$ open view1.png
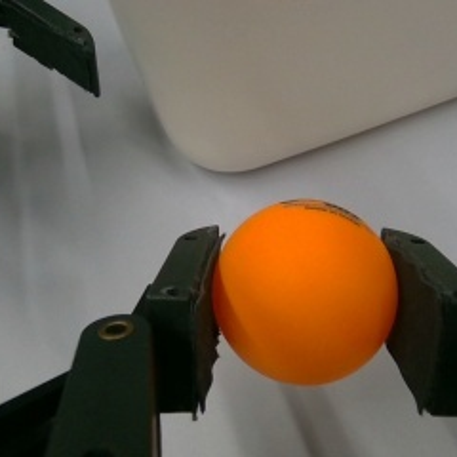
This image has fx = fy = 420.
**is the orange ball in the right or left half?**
right

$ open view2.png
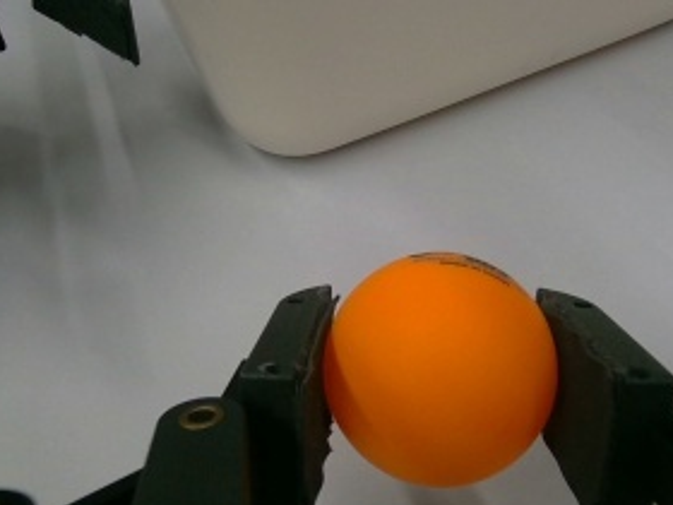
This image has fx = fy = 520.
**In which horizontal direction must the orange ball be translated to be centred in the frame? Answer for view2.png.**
left

